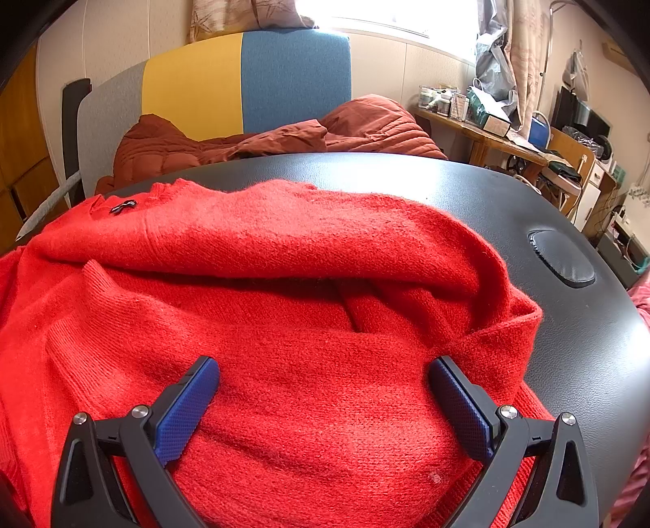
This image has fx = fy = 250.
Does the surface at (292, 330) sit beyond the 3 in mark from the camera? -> Yes
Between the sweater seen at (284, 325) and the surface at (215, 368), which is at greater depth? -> sweater seen at (284, 325)
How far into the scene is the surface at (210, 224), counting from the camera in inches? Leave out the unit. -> 5.4
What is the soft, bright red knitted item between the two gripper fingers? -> It is a red sweater.
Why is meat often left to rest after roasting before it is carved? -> Resting helps the meat keep its juices when it is cut.
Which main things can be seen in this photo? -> Sweater, black padded surface, jacket, chair, desk, curtain, window, gripper fingers
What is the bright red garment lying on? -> A black padded surface
